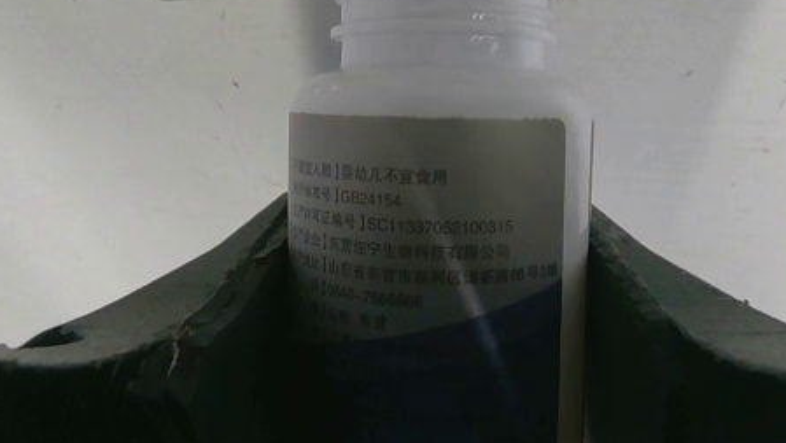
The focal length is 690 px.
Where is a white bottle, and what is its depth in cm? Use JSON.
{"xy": [440, 153], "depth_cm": 9.4}
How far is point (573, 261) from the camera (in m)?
0.103
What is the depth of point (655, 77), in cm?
17.3
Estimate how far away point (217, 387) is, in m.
0.080
